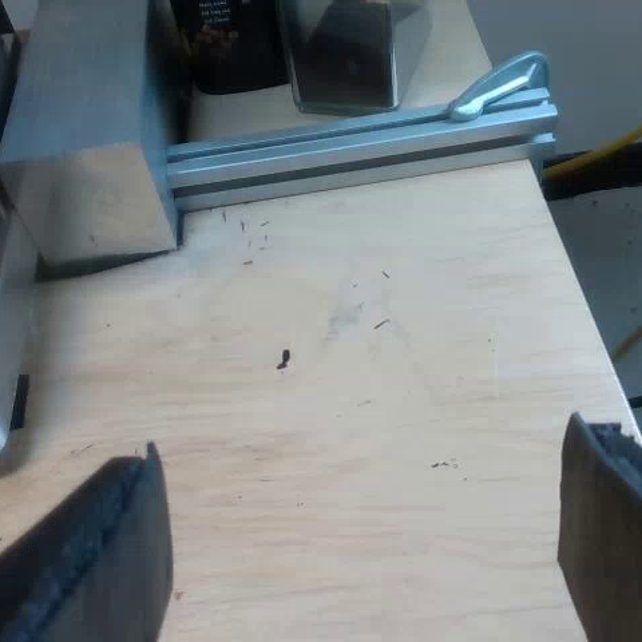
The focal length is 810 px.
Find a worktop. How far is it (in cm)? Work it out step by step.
Position in the image: (352, 348)
Endpoints: (30, 401), (623, 401)
Apparent size = 623 − 30 = 593 px
Real size ≈ 30.5 cm
Distance = focal length × real size / apparent size = 810 × 30.5 / 593 = 41.7 cm
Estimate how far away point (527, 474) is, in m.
0.374
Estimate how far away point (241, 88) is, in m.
0.587
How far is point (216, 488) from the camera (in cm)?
38.9
